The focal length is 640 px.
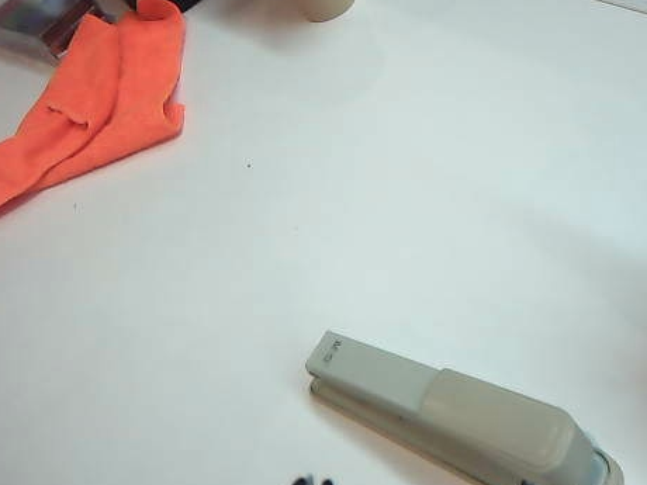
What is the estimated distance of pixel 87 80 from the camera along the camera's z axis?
2.101ft

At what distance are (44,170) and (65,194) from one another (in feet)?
0.095

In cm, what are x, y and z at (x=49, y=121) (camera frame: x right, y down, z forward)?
(-25.1, -11.1, 61.4)

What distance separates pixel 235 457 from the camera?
0.354 meters

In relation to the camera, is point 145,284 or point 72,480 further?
point 145,284

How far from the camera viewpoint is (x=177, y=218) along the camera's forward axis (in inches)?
19.67

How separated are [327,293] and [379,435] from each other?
0.101 m

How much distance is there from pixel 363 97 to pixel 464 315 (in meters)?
0.221

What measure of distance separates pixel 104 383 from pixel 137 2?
0.420m

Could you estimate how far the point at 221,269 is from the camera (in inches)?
17.63

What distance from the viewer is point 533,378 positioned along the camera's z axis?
31.3 centimetres

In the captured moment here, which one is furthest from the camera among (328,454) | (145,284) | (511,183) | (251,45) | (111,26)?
(111,26)

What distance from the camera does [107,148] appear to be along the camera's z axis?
1.864ft

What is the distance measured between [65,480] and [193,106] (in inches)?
12.94

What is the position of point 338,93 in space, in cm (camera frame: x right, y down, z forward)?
(1.2, -12.0, 51.6)

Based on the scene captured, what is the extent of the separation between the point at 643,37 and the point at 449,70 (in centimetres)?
13.5

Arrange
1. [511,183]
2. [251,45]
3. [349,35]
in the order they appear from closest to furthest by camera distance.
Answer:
[511,183]
[349,35]
[251,45]

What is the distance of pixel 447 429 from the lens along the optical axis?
0.878 ft

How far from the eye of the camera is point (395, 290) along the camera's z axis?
379 mm

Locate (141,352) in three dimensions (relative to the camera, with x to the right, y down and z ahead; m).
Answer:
(-0.119, 0.072, 0.430)

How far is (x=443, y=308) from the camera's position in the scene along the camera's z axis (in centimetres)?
35.8

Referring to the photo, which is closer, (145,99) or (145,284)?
(145,284)

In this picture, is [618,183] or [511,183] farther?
[511,183]
